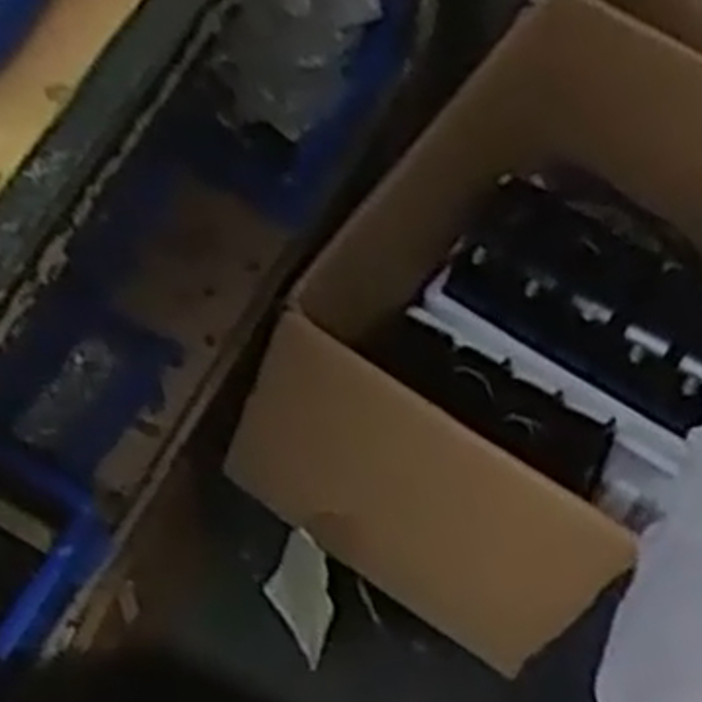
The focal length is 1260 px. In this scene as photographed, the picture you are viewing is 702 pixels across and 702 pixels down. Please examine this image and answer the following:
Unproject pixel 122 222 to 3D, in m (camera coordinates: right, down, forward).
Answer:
(-0.180, -0.099, 1.019)

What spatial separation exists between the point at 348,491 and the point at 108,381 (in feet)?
0.685

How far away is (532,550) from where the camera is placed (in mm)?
987

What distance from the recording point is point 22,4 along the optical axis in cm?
62.3

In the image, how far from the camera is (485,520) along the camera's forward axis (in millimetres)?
991

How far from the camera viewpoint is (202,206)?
3.378ft

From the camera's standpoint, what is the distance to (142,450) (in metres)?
0.990

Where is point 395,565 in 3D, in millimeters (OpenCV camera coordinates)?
(36, 176, 1012)

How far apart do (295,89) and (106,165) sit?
1.175 ft

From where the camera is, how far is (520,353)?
4.047 feet

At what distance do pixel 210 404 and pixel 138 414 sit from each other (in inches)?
2.28

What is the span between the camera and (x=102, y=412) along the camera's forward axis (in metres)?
0.998

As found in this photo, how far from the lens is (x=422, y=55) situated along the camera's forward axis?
114.9 centimetres

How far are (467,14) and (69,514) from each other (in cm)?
57.2

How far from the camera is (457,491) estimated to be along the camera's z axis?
0.990 m

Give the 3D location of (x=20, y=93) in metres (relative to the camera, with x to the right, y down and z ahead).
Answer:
(-0.160, -0.123, 0.634)
